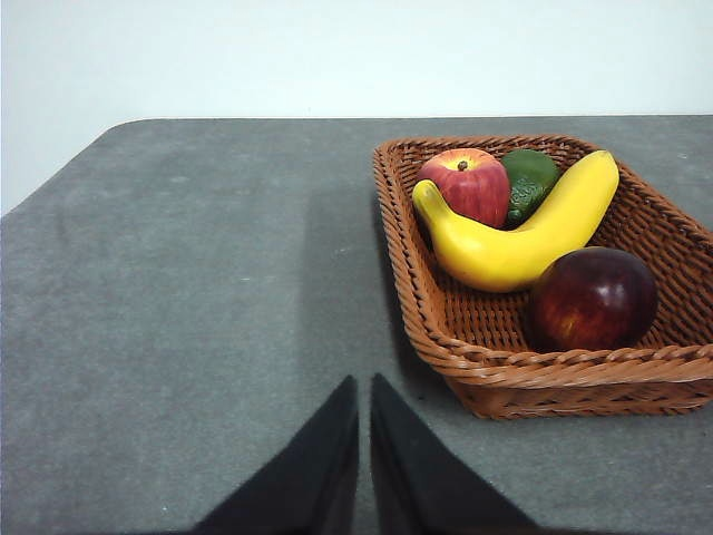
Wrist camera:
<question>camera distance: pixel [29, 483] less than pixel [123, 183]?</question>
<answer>yep</answer>
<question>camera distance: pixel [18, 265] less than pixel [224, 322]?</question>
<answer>nope</answer>
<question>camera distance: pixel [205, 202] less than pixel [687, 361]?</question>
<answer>nope</answer>
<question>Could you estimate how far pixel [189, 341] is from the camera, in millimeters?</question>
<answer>309 millimeters</answer>
